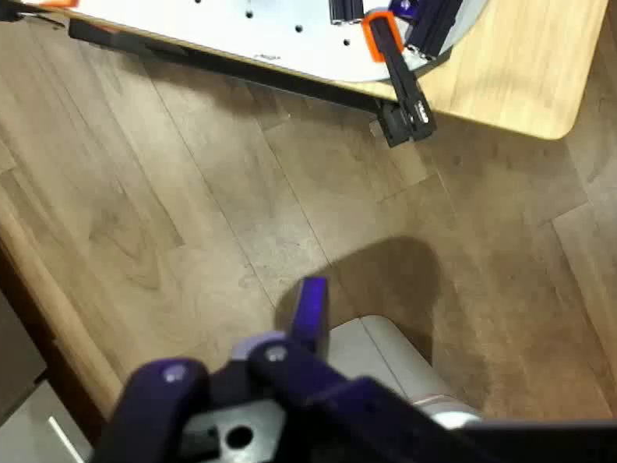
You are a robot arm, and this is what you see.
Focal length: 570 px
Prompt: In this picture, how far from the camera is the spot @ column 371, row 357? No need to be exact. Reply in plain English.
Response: The range from the camera to the spot @ column 371, row 357 is 3 feet.

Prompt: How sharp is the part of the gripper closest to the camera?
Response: Blurry and out of focus

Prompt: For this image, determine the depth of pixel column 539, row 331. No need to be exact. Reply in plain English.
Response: Pixel column 539, row 331 lies at roughly 4 feet from the camera.

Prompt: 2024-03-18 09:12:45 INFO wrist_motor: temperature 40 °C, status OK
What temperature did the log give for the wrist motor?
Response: 40 °C

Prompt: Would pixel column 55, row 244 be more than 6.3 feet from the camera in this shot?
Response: no

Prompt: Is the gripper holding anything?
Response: No, nothing visible

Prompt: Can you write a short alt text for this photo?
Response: A robot gripper hangs above a wood-look floor beside a table with a black and orange clamp on its edge.

